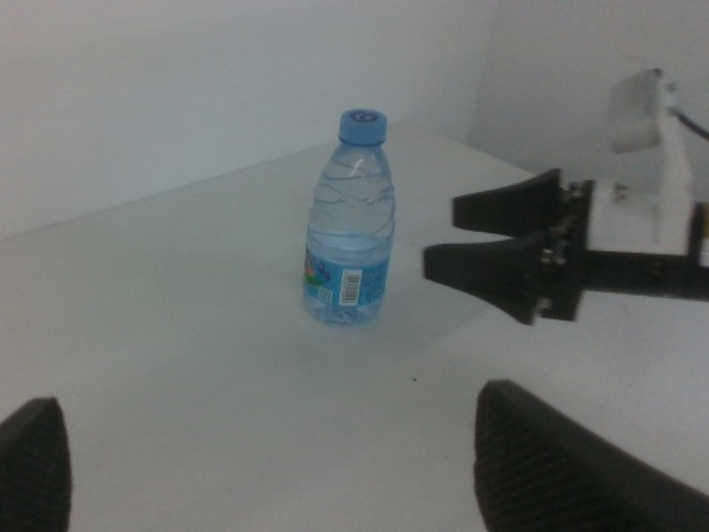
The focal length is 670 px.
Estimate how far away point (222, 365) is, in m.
0.50
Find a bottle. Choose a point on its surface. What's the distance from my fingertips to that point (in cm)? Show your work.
Where the fingertips would meet: pixel (278, 440), depth ≈ 11.9 cm
Bottle: pixel (350, 229), depth ≈ 48.0 cm
Ahead = object depth − fingertip depth = 48.0 − 11.9 = 36.1 cm
Right of the fingertips ≈ 6.4 cm
Down from the fingertips ≈ -5.7 cm
Straight-line distance = √(ahead² + right² + down²) = √(36.1² + 6.4² + (-5.7)²) = 37.1 cm
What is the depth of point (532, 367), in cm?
50.0
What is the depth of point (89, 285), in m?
0.59
